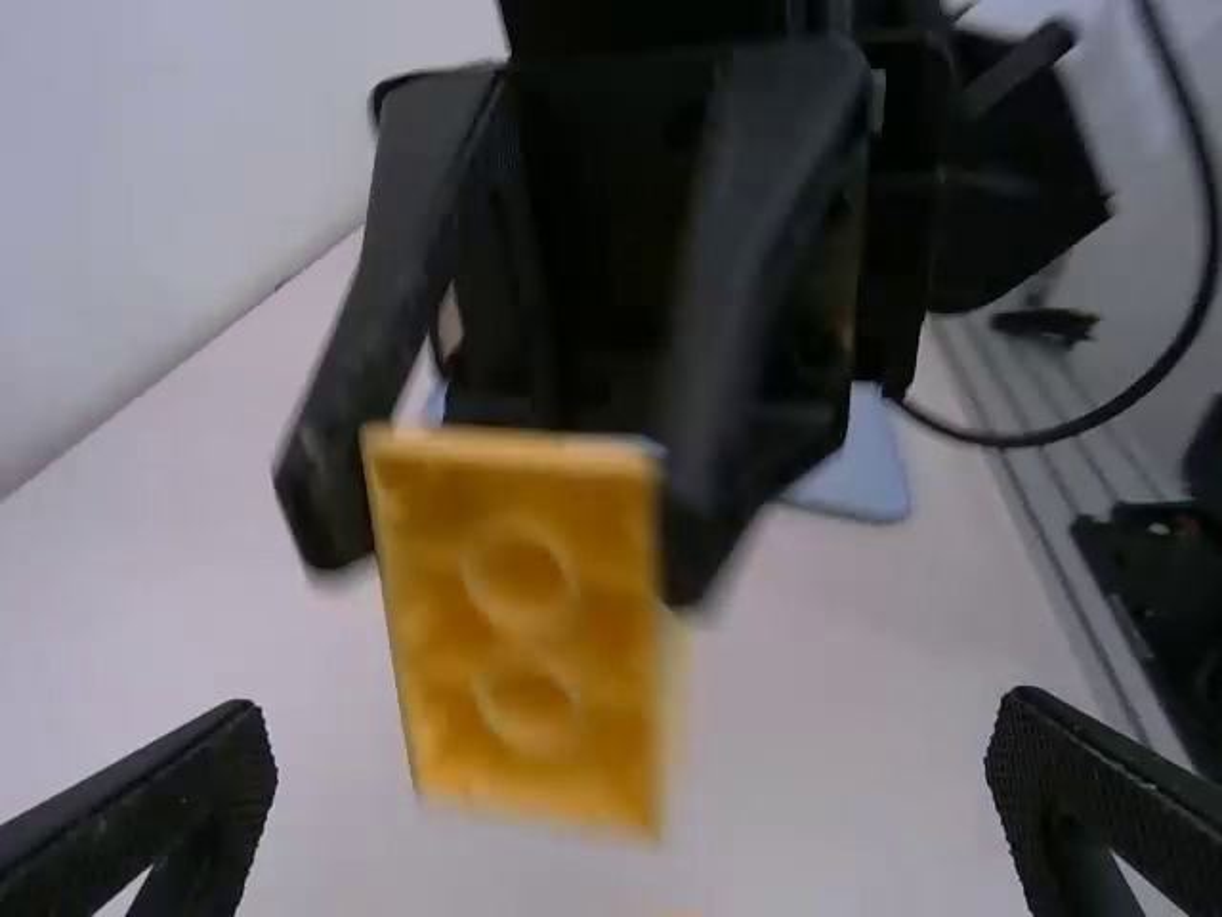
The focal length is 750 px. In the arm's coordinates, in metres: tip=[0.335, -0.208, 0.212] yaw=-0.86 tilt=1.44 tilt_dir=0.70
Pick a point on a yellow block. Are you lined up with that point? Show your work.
Yellow block: pixel (451, 640)
Spot straight below the gripper: (631, 736)
Error right in the picture ≈ -0.020 m
Error up in the picture ≈ -0.005 m, ignoring height (the point only appears above the landing spot because of the viewpoint)
Picture right, in the arm's axes = (cos(yaw), sin(yaw)) = (cos(-0.86), sin(-0.86)) = (0.652, -0.758)
Picture up, in the arm's axes = (-sin(yaw), cos(yaw)) = (0.758, 0.652)
Move = error right × picture right + error up × picture up = -0.020 × (0.652, -0.758) + (-0.005) × (0.758, 0.652) = (-0.017, 0.012) m
Target = tip + move = (0.335, -0.208) + (-0.017, 0.012) = (0.318, -0.196) m
Length of the move = √((-0.017)² + 0.012²) = 0.021 m
Lined up (within 0.02 m)? 0.021 ≥ 0.02, so no
